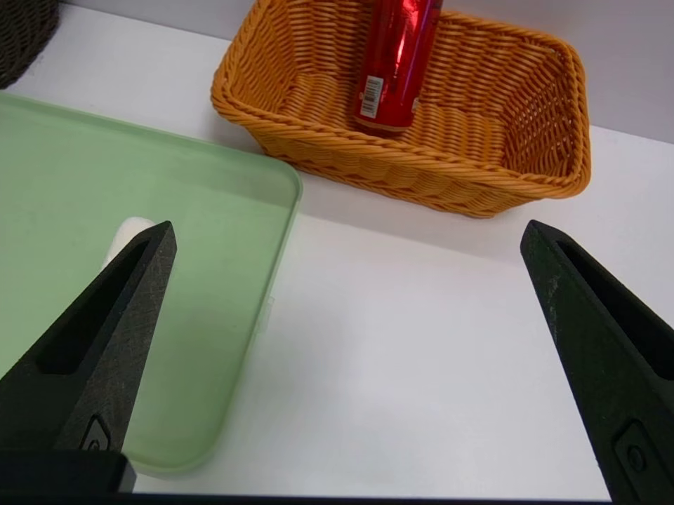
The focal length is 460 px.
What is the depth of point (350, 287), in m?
0.371
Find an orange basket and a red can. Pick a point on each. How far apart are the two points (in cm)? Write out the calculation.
Orange basket: pixel (492, 149), depth ≈ 44.5 cm
Red can: pixel (396, 109), depth ≈ 40.5 cm
Offset in the image plane ≈ 10.5 cm
Depth offset = 44.5 - 40.5 = 4.0 cm
Total distance = √(offset in the image plane² + depth offset²) = √(10.5² + 4.0²) = 11.2 cm
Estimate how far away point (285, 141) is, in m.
0.375
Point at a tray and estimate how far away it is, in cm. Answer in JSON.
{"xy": [3, 177], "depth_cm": 39.7}
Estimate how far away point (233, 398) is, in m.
0.317
